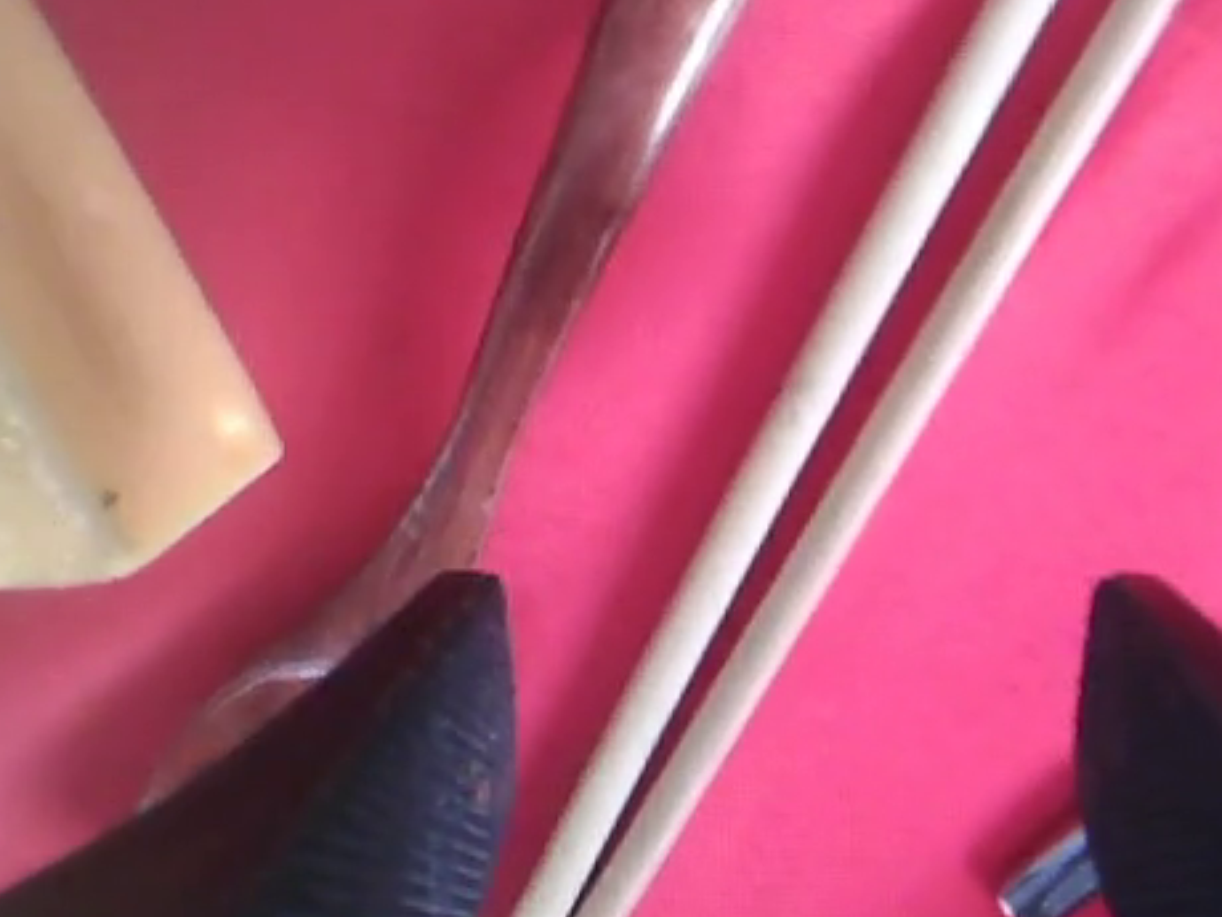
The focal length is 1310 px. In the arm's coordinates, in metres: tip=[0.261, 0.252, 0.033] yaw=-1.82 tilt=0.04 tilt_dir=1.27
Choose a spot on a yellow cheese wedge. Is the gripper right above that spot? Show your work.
Yellow cheese wedge: at (110, 421)
Going straight down, the gripper lands at: (814, 465)
Offset right in the picture ≈ -0.073 m
Offset up in the picture ≈ 0.014 m
Picture right, in the arm's axes = (cos(yaw), sin(yaw)) = (cos(-1.82), sin(-1.82)) = (-0.247, -0.969)
Picture up, in the arm's axes = (-sin(yaw), cos(yaw)) = (0.969, -0.247)
Move = offset right * picture right + offset up * picture up = -0.073 * (-0.247, -0.969) + 0.014 * (0.969, -0.247) = (0.032, 0.067) m
Goal = tip + move = (0.261, 0.252) + (0.032, 0.067) = (0.293, 0.319) m
Length of the move = sqrt(0.032^2 + 0.067^2) = 0.074 m
Lined up (within 0.02 m)? 0.074 >= 0.02, so no
